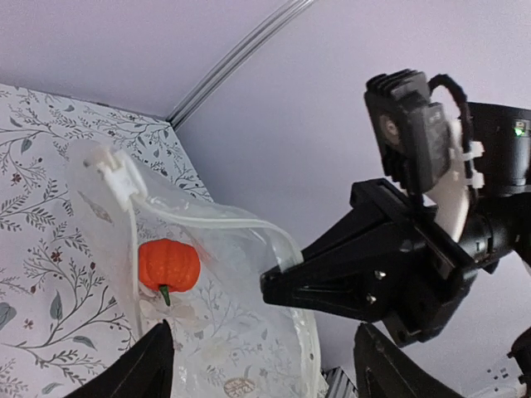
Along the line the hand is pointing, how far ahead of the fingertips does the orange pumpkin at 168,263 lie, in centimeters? 16.8 cm.
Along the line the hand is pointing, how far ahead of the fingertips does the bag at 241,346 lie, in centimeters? 19.4 cm.
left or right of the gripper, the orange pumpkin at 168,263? Left.
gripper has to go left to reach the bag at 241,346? Yep.
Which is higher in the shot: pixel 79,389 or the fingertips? The fingertips.
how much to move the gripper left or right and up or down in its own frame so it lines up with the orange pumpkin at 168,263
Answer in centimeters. 10.4 cm to the left; 10.5 cm down.
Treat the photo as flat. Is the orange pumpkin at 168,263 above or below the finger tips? Above.
